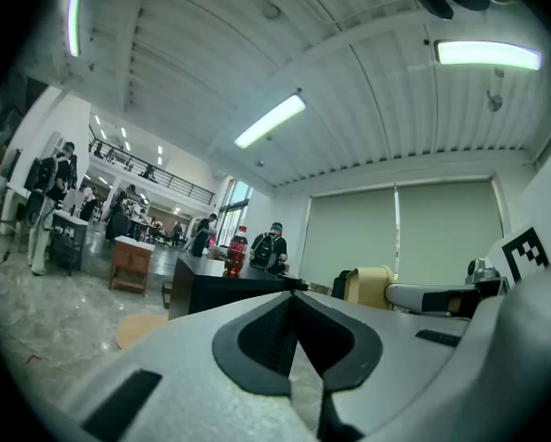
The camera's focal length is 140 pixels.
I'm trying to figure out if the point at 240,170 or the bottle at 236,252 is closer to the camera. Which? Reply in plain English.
Between the point at 240,170 and the bottle at 236,252, the one closer to the camera is the bottle at 236,252.

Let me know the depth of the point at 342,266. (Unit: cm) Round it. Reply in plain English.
The range from the camera to the point at 342,266 is 212 centimetres.

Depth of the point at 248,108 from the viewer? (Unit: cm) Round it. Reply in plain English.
Relative to the camera, the point at 248,108 sits at a depth of 154 centimetres.

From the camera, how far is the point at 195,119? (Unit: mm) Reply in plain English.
The camera sees the point at 195,119 at a depth of 1796 millimetres.

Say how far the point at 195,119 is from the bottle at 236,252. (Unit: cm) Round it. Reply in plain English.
Straight-line distance, the point at 195,119 to the bottle at 236,252: 248 centimetres.

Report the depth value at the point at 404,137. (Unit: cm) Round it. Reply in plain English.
In this image, the depth of the point at 404,137 is roughly 129 centimetres.

